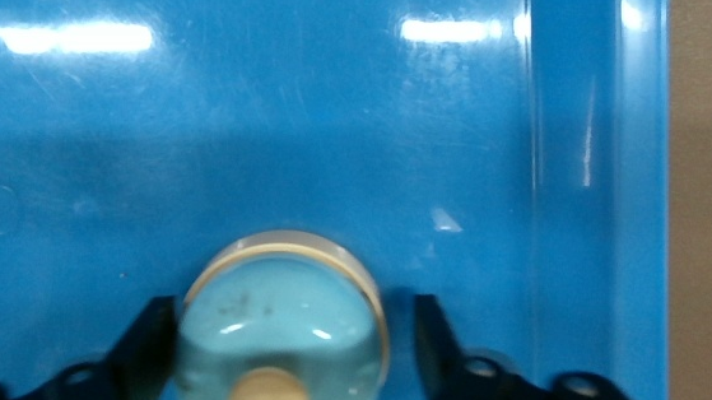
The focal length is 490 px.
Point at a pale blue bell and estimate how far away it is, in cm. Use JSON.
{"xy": [282, 315], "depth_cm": 12.5}
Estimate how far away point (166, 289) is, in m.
0.16
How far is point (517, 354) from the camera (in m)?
0.15
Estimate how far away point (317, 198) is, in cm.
15.4
